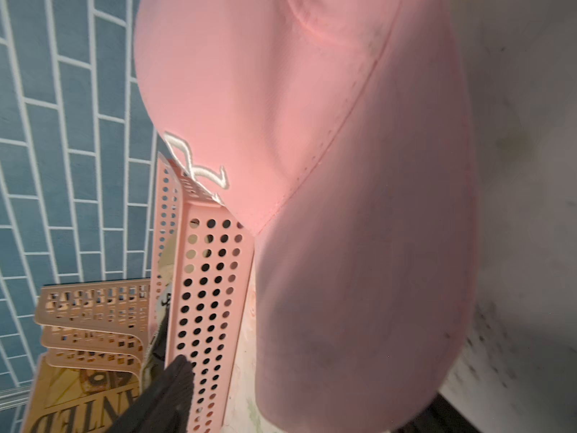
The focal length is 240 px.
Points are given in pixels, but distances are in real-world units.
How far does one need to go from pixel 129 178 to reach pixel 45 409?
1.690 ft

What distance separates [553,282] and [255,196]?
0.412 ft

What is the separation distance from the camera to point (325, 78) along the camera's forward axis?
0.304 feet

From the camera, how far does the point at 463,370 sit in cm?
9.9

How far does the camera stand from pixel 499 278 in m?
0.093

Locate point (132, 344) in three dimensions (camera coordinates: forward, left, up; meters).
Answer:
(0.588, 0.394, -0.301)

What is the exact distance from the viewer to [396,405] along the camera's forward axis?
2.79 inches

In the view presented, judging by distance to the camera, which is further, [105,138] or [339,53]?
[105,138]

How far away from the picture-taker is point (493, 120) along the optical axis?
0.098 meters

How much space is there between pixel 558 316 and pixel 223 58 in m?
0.144

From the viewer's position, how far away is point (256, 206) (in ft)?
0.482

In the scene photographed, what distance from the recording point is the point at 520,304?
88 millimetres

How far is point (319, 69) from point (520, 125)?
2.96 inches

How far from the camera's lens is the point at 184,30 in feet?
0.326

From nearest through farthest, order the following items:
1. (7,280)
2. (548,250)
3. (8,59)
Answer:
(548,250) → (8,59) → (7,280)

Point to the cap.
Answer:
[342, 188]

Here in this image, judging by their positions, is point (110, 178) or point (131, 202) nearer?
point (110, 178)

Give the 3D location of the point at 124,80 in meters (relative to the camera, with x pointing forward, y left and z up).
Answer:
(0.375, 0.257, 0.197)
